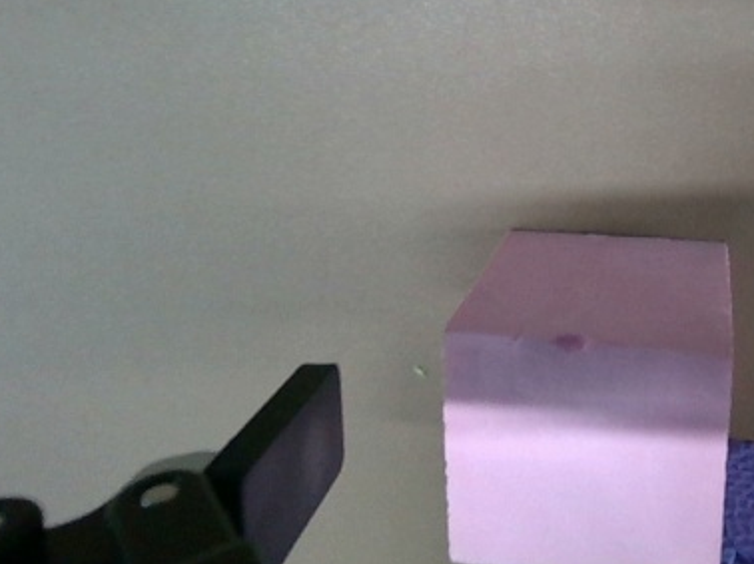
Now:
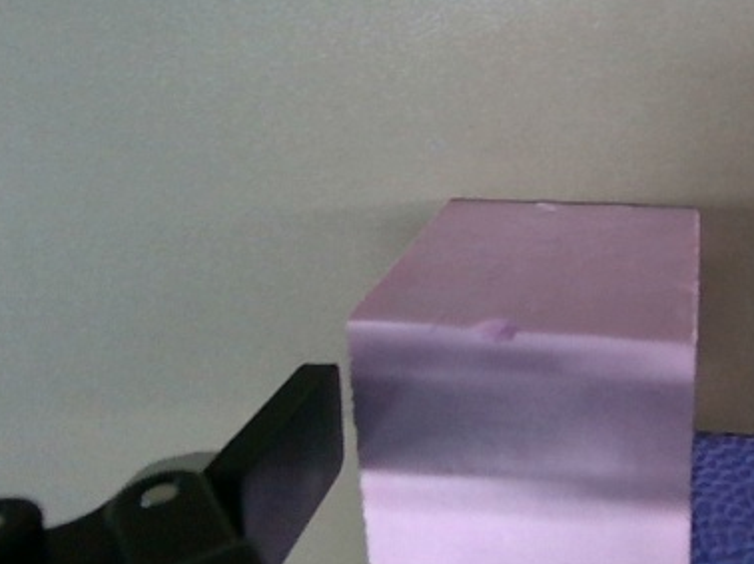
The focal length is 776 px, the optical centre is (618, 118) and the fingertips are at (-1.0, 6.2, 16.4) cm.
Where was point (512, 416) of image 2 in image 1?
[578, 415]
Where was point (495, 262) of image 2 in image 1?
[560, 284]
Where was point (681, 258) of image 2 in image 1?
[716, 285]
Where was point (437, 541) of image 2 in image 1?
[509, 521]
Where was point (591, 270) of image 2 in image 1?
[641, 293]
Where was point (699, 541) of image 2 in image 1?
[726, 529]
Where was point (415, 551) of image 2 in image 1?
[490, 529]
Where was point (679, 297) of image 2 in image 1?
[717, 319]
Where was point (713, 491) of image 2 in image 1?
[736, 488]
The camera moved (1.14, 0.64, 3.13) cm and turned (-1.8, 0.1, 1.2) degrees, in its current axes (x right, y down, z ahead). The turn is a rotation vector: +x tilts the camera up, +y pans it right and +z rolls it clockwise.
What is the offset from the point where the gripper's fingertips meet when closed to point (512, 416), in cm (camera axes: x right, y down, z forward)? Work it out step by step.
In image 1: (578, 415)
Lens distortion: small
With the camera's turn undone = (578, 415) rotated by (1.8, -0.1, -1.2) degrees = (583, 388)
Disparity in x = 583 - 512 = 71 px
Pixels from centre = 583 - 618 = -35 px
Depth = (focal length * move right - pixels from centre * move ahead) / disparity = (776 * 1.14 - (-35) * 3.13) / 71 = (884.64 - (-109.55)) / 71 = 994.19 / 71 = 14.0 cm
Right of the camera = (x - centre x) * depth / focal length = (512 - 618) * 14.0 / 776 = -1.9 cm
Down from the camera = (y - centre y) * depth / focal length = (416 - 118) * 14.0 / 776 = 5.4 cm
Offset = (right, down, depth) - fingertips = (-1.9, 5.4, 14.0) - (-1.0, 6.2, 16.4) = (-0.9, -0.8, -2.4) cm
Would closing now pinch that exact spot? maybe
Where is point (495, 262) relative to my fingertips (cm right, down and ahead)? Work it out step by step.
In image 1: (560, 284)
Lens distortion: small
With the camera's turn undone = (560, 284) rotated by (1.8, -0.1, -1.2) degrees = (562, 260)
Disparity in x = 562 - 495 = 67 px
Pixels from centre = 562 - 618 = -56 px
Depth = (focal length * move right - pixels from centre * move ahead) / disparity = (776 * 1.14 - (-56) * 3.13) / 67 = (884.64 - (-175.28)) / 67 = 1059.92 / 67 = 15.8 cm
Right of the camera = (x - centre x) * depth / focal length = (495 - 618) * 15.8 / 776 = -2.5 cm
Down from the camera = (y - centre y) * depth / focal length = (262 - 118) * 15.8 / 776 = 2.9 cm
Offset = (right, down, depth) - fingertips = (-2.5, 2.9, 15.8) - (-1.0, 6.2, 16.4) = (-1.5, -3.3, -0.6) cm
Would closing now pinch that exact spot? no
